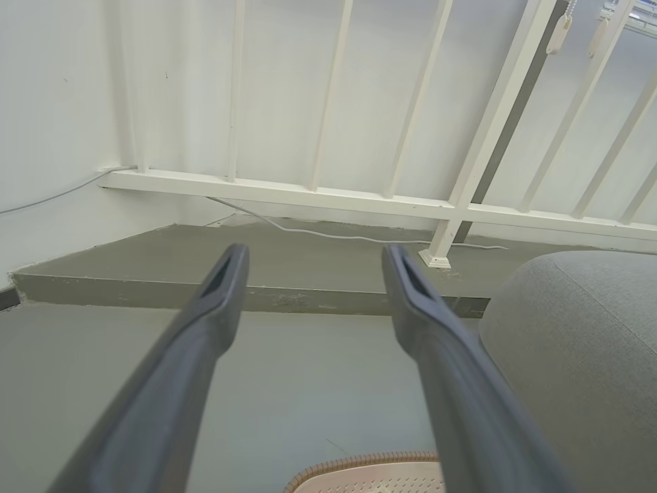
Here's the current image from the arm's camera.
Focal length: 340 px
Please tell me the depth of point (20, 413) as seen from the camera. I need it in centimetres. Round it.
I'd estimate 49 cm.
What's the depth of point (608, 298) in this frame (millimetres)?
515 mm from the camera.
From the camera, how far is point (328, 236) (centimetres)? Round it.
The camera is 97 cm from point (328, 236).
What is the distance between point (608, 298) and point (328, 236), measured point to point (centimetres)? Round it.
Best guess: 62 cm.
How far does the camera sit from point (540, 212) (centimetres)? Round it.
96 cm or so.
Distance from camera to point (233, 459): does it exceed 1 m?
no
